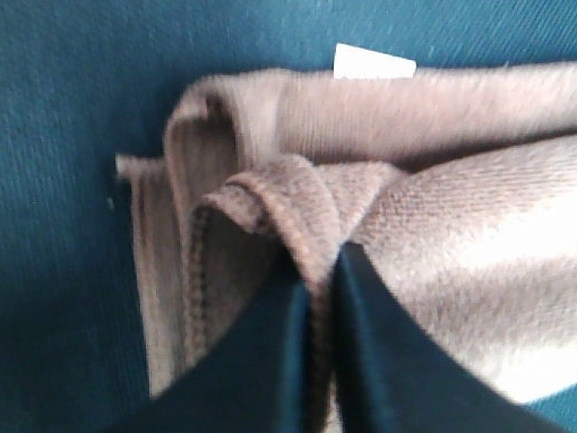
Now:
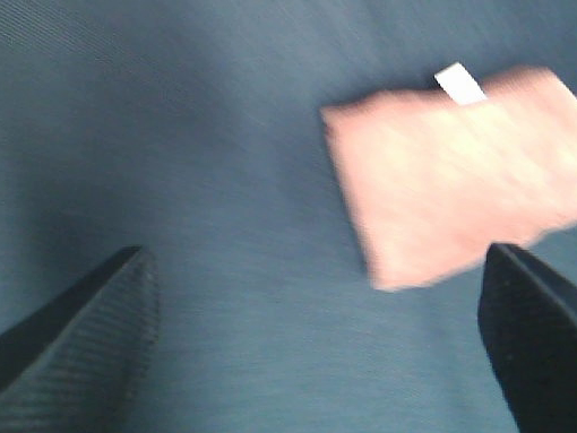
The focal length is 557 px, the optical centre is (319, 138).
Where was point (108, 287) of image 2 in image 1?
on the gripper
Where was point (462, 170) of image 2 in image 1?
out of view
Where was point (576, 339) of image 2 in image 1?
on the gripper
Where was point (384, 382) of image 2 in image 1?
out of view
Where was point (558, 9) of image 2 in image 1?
out of view
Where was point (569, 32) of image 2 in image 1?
out of view
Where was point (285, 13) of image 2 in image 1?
out of view
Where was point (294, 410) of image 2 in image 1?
out of view
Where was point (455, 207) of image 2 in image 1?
out of view
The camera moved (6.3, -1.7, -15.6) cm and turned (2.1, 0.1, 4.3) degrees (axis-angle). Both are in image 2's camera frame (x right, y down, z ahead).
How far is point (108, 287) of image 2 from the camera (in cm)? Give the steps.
In image 1: it moves with the camera, so can't triangulate
Depth ≈ 9.6 cm
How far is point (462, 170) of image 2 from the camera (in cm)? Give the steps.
In image 1: out of view, so can't triangulate
Depth ≈ 34.9 cm
